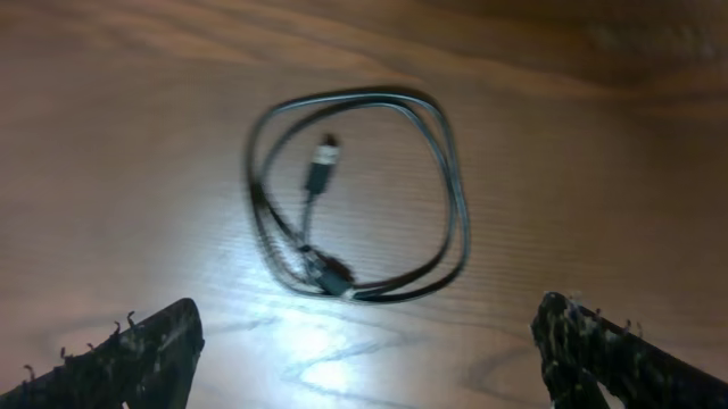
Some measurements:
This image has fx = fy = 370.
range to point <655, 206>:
10 inches
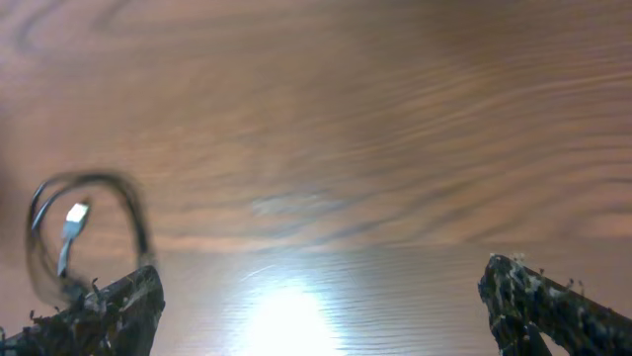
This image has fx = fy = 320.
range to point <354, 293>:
11 inches
